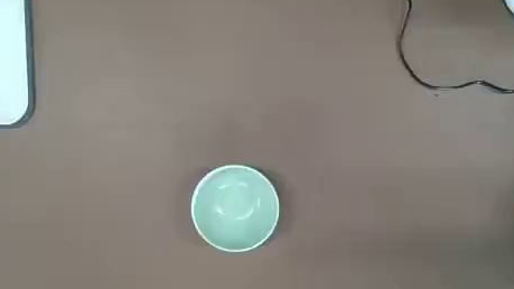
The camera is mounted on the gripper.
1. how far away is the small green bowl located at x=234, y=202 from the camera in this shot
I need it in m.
Depth: 0.63 m.
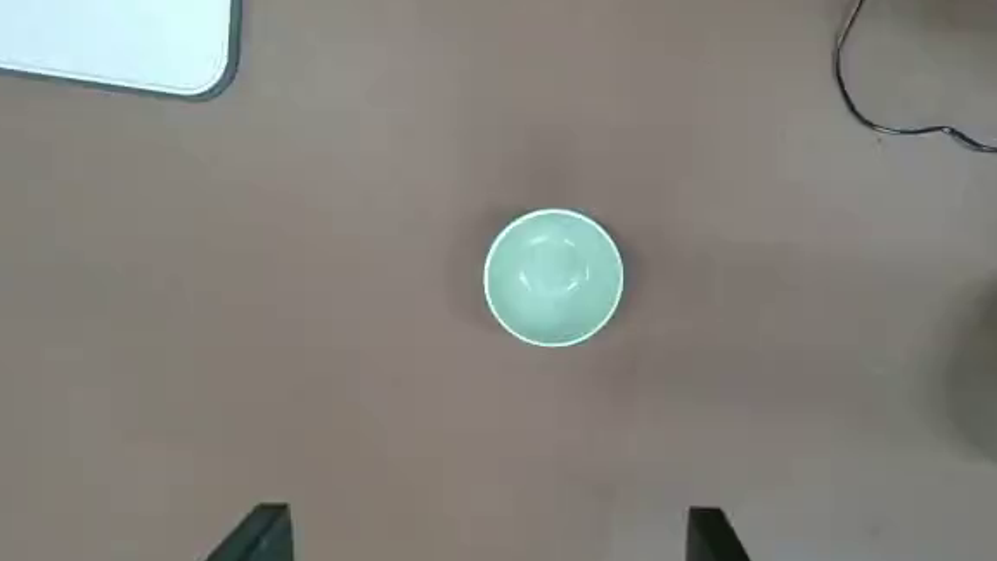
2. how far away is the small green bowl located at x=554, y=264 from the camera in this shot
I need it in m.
Depth: 0.62 m.
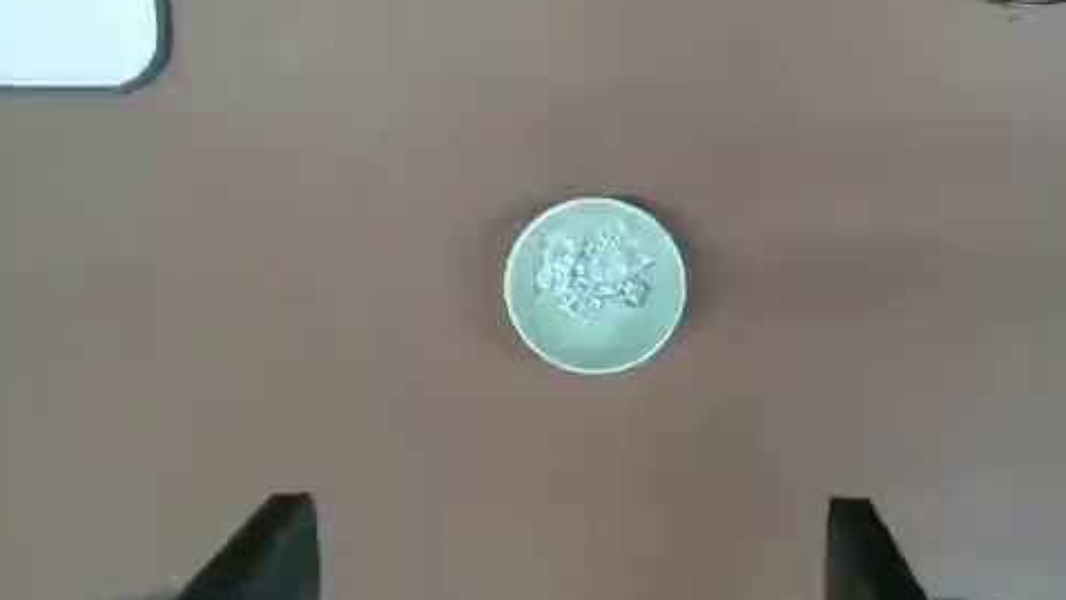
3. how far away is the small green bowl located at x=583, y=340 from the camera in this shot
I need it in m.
Depth: 0.60 m.
